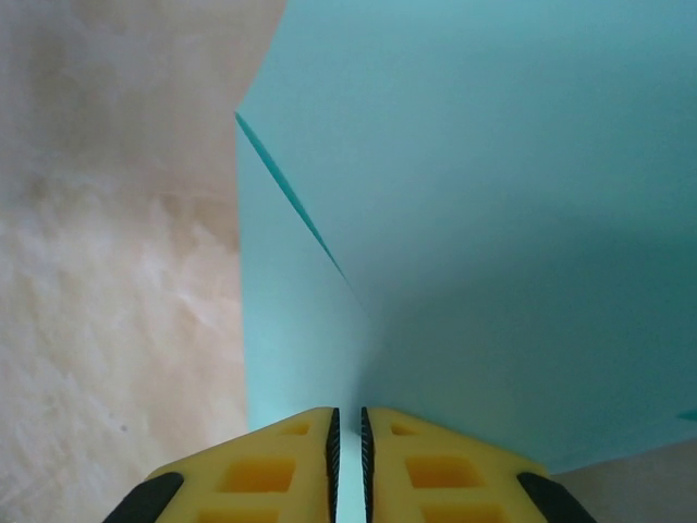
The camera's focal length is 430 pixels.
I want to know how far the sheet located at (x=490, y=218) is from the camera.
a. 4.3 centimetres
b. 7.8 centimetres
b

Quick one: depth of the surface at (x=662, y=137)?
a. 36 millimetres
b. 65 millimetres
b

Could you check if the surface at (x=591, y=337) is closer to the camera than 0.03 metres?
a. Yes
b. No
b

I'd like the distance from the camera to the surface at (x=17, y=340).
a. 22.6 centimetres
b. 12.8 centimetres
a

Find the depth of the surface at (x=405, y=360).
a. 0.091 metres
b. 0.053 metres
a

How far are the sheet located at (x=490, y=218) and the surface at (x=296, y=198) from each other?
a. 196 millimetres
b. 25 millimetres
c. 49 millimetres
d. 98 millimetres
c

